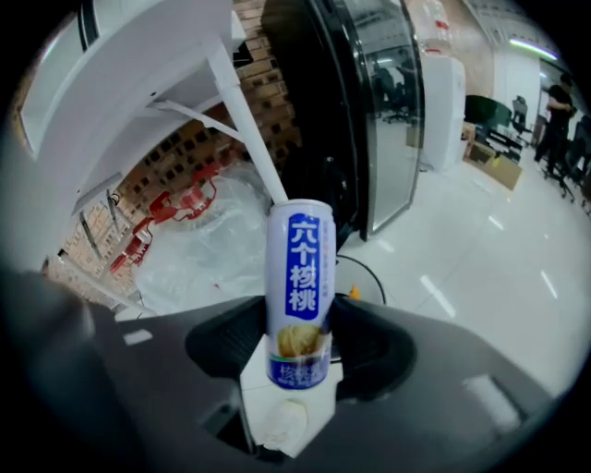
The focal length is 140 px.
1. distance from camera to the surface at (x=349, y=120) in cm?
32.4 centimetres.
2. Can you tell if the surface at (x=274, y=129) is more than 31 centimetres away from the camera?
Yep.
3. I'd like to know which is nearer the camera: the surface at (x=188, y=304) or the surface at (x=377, y=282).
The surface at (x=188, y=304).
4. What is the depth value of the surface at (x=242, y=211) in cm?
28.1 centimetres.
5. Given the surface at (x=380, y=269) and the surface at (x=232, y=272), return the one closer to the camera.
The surface at (x=232, y=272).
